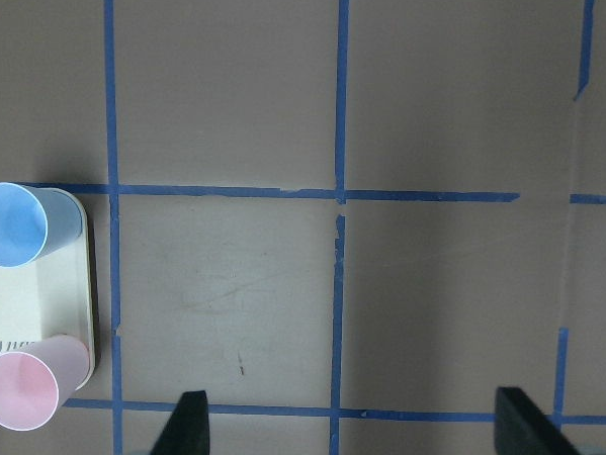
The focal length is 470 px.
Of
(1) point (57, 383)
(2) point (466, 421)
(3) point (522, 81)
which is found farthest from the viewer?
(2) point (466, 421)

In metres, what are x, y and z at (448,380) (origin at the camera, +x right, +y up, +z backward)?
(0.157, -0.165, -0.505)

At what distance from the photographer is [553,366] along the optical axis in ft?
1.633

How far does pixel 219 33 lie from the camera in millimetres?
482

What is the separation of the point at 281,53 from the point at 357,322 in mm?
290

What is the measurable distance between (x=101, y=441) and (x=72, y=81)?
392 millimetres

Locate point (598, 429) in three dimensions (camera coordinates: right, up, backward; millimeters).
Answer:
(321, -220, -502)

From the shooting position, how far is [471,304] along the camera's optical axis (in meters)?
0.496

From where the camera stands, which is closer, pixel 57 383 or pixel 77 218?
pixel 57 383

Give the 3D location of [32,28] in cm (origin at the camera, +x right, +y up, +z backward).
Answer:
(-27.6, 20.4, -49.1)

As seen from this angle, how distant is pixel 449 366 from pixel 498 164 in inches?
8.67

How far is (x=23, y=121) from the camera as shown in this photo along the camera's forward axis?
502mm

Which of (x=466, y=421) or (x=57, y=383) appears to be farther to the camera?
(x=466, y=421)

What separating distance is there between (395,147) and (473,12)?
0.501 ft

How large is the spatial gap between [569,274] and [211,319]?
381mm

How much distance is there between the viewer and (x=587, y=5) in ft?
1.504

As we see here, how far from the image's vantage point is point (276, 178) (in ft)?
1.621

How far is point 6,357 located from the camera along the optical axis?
443 mm

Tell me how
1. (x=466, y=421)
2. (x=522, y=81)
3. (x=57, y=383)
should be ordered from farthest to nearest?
1. (x=466, y=421)
2. (x=522, y=81)
3. (x=57, y=383)

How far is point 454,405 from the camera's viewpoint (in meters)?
0.508

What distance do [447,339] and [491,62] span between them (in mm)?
290

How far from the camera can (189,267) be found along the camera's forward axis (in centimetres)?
50.9
